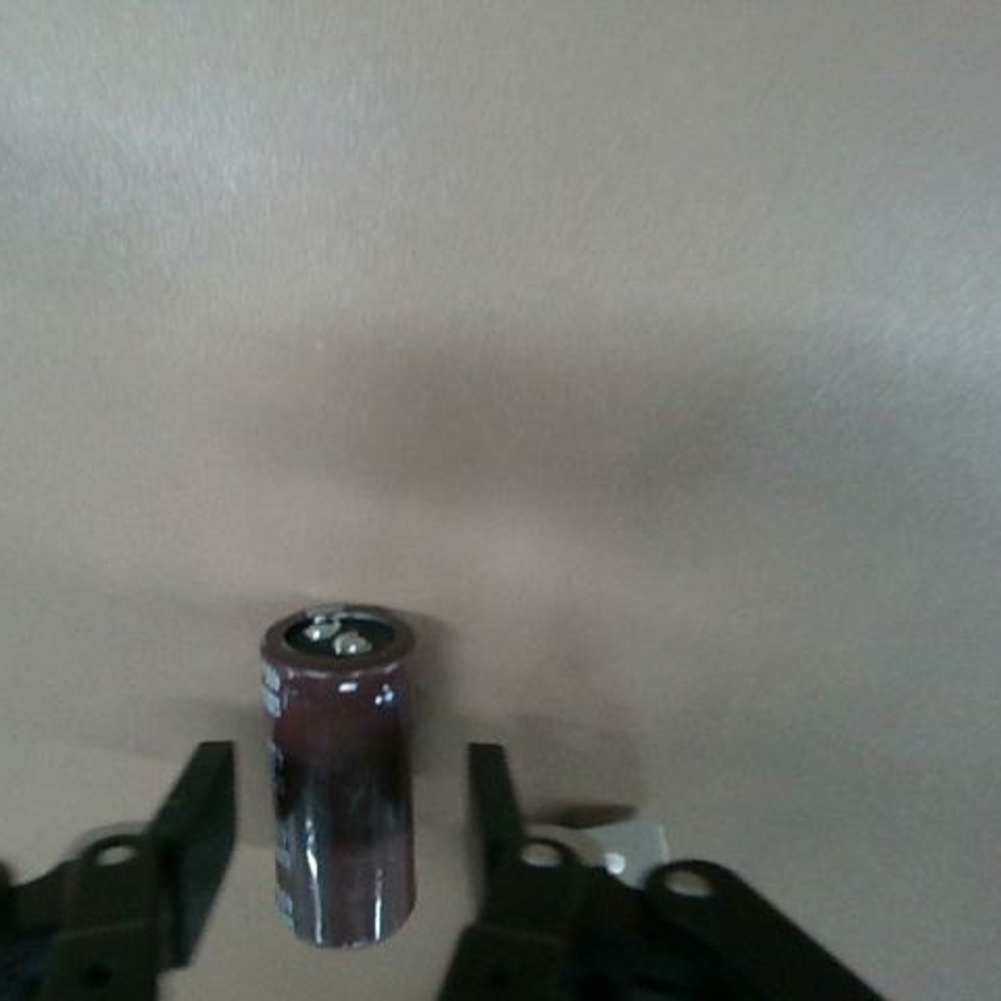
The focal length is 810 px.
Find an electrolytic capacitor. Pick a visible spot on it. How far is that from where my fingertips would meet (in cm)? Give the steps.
Where the fingertips would meet: at (348, 815), depth ≈ 16.4 cm
Electrolytic capacitor: at (343, 772), depth ≈ 14.7 cm
Ahead = object depth - fingertip depth = 14.7 - 16.4 = -1.7 cm
Right of the fingertips ≈ 0.0 cm
Down from the fingertips ≈ -1.4 cm
Distance = √(ahead² + right² + down²) = √((-1.7)² + 0.0² + (-1.4)²) = 2.2 cm
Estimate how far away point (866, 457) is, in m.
0.15
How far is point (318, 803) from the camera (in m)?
0.15
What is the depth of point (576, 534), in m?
0.16
